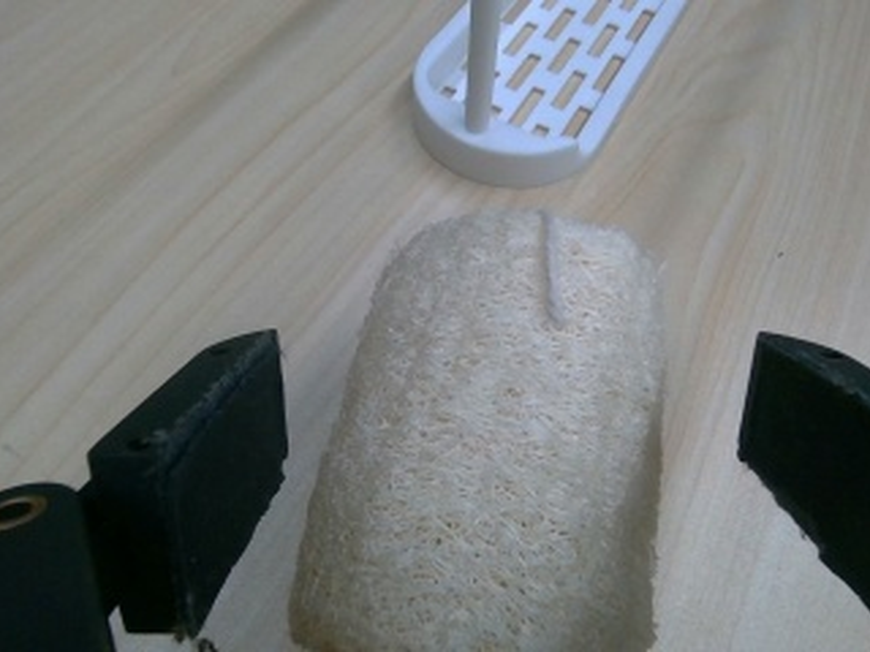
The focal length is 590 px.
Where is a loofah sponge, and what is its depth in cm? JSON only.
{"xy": [477, 550], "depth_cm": 8.3}
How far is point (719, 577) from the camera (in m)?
0.139
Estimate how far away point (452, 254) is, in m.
0.110
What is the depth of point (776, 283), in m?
0.177
